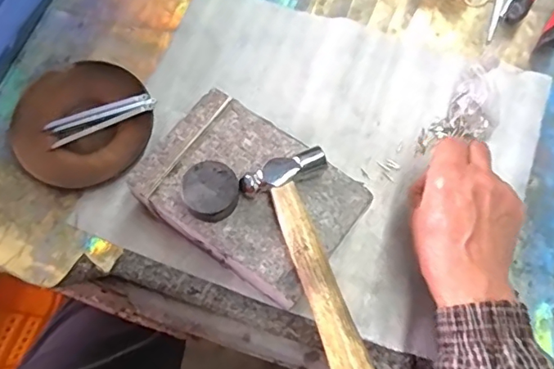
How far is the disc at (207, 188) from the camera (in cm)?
35.6
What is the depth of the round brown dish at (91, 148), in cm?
44.3
